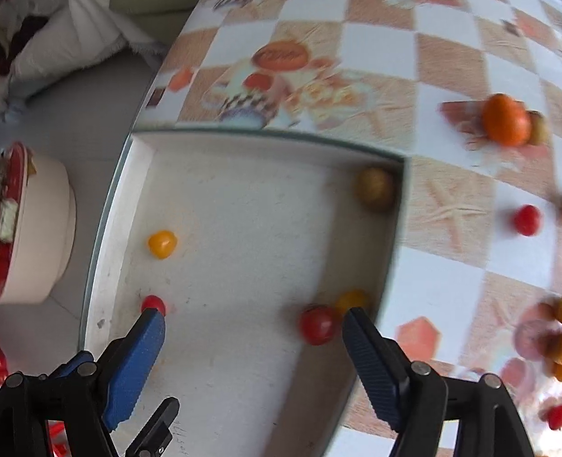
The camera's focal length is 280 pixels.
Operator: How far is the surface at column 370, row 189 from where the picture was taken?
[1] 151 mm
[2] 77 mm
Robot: 1
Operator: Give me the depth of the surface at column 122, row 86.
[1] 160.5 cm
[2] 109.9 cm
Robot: 2
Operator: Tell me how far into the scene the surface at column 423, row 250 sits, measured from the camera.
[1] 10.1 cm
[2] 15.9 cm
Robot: 2
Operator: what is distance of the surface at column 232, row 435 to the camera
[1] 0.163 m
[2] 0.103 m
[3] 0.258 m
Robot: 1
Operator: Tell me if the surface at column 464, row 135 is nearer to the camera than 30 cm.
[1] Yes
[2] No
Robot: 1
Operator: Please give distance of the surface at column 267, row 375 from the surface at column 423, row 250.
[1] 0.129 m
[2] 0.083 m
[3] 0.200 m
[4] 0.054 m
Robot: 1
